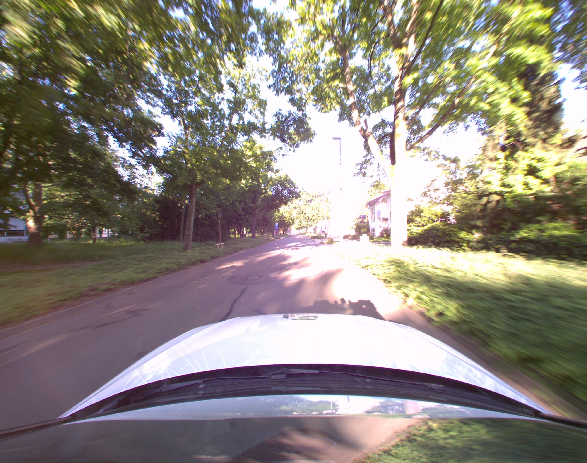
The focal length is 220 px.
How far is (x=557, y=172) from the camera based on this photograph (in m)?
7.47

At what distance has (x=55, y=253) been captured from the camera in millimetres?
14634

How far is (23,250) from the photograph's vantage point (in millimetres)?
14059

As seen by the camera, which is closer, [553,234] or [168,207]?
[553,234]

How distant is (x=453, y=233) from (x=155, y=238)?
24772mm

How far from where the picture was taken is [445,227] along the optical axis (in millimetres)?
11251

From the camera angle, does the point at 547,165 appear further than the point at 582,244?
Yes

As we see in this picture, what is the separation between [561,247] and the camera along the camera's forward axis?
6346 mm

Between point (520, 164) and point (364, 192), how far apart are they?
6528cm

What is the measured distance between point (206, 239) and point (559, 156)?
1134 inches

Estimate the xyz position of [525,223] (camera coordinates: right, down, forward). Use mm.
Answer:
(8663, -260, 8353)

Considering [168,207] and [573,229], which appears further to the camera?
[168,207]

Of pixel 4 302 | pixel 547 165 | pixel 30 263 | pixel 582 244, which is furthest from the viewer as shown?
pixel 30 263

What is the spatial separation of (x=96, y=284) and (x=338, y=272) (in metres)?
7.24

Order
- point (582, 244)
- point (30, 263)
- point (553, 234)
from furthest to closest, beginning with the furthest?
point (30, 263)
point (553, 234)
point (582, 244)

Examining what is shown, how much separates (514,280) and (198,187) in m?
14.3

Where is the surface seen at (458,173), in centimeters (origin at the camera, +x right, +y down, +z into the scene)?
(1127, -396, 1543)

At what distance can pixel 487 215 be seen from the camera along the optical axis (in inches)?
355

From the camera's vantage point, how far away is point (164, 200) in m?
22.4

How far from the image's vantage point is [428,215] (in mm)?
13235

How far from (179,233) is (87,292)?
22591 millimetres

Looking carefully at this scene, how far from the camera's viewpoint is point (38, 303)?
426 cm

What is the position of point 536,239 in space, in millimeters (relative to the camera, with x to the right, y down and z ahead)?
(7563, 275, 6953)
